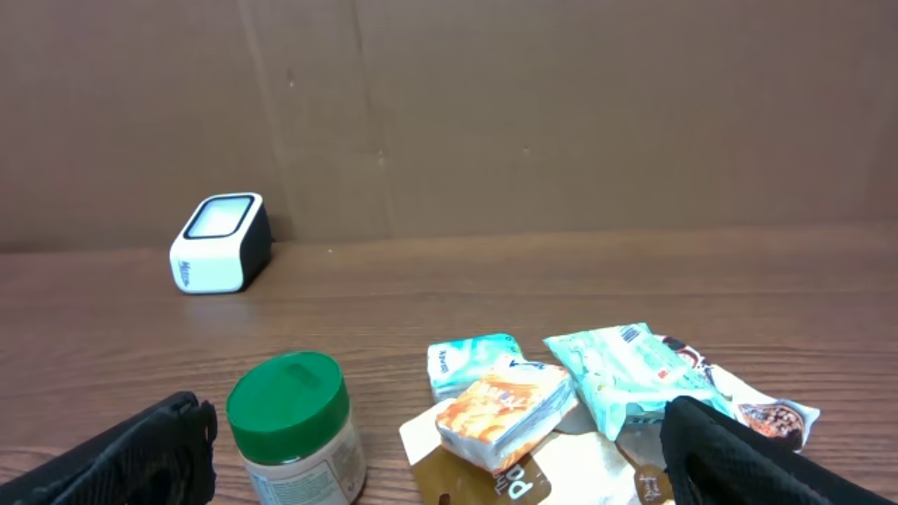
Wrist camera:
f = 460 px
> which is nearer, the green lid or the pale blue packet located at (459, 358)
green lid
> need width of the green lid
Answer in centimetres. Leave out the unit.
6.2
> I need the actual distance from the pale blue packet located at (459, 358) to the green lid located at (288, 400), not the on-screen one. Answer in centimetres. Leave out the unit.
14.3
